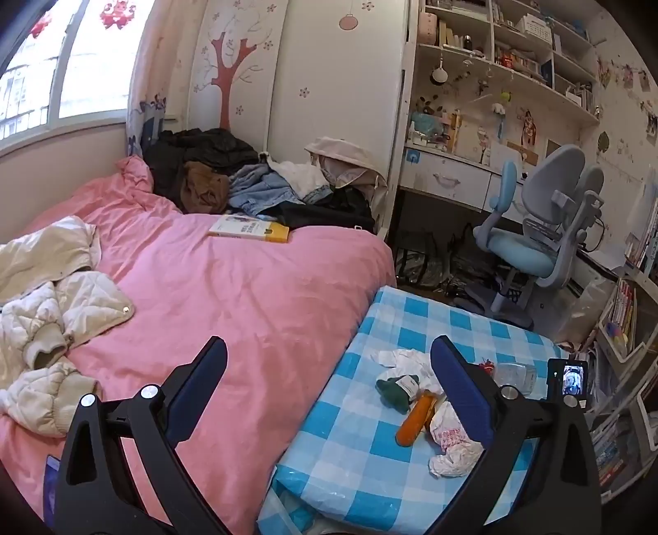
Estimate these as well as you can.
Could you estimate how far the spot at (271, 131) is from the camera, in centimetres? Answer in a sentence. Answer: The distance between the lens and the spot at (271, 131) is 111 centimetres.
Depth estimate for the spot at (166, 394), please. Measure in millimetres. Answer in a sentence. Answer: The camera is separated from the spot at (166, 394) by 64 millimetres.
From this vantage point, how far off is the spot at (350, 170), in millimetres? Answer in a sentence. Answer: From the lens, the spot at (350, 170) is about 954 millimetres away.
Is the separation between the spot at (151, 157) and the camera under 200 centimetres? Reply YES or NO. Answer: YES
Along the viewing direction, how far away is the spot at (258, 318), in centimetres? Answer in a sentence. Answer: The estimated depth of the spot at (258, 318) from the camera is 38 centimetres.
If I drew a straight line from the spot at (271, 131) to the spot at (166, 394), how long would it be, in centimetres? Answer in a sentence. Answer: distance from the spot at (271, 131) to the spot at (166, 394) is roughly 129 centimetres
